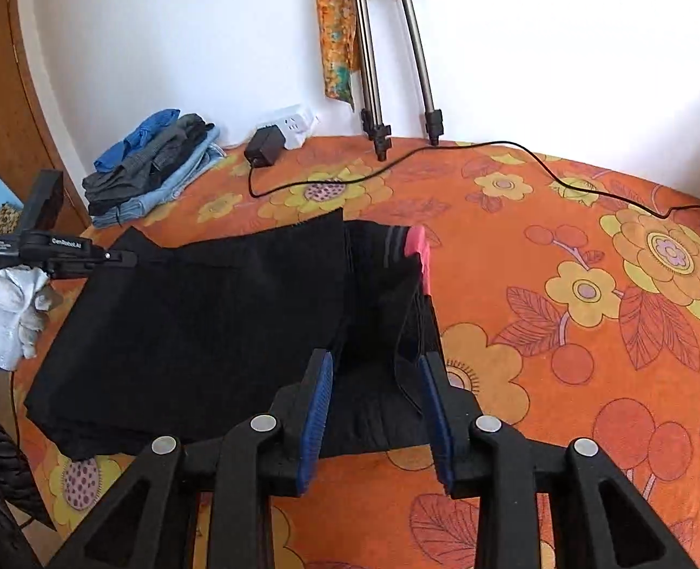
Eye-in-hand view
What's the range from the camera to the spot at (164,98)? 670 mm
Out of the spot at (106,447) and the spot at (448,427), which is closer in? the spot at (448,427)
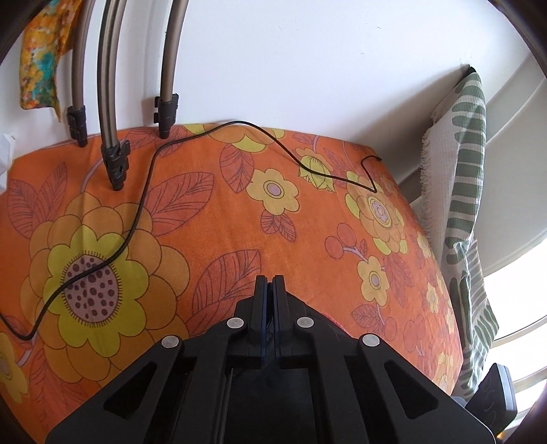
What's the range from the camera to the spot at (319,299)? 202 mm
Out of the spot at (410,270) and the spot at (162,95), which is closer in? the spot at (162,95)
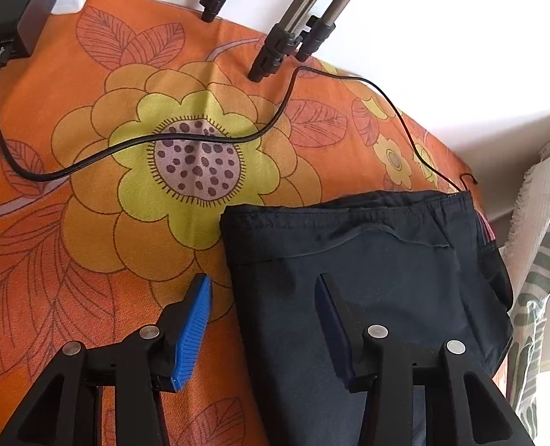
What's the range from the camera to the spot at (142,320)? 107 mm
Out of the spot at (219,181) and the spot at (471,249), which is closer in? the spot at (219,181)
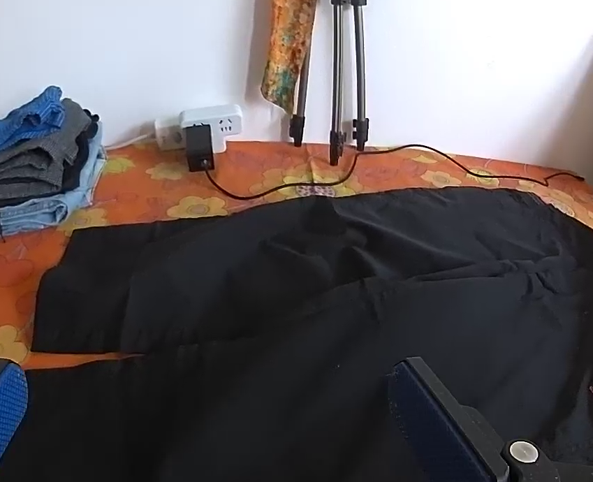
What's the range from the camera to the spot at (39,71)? 610 mm
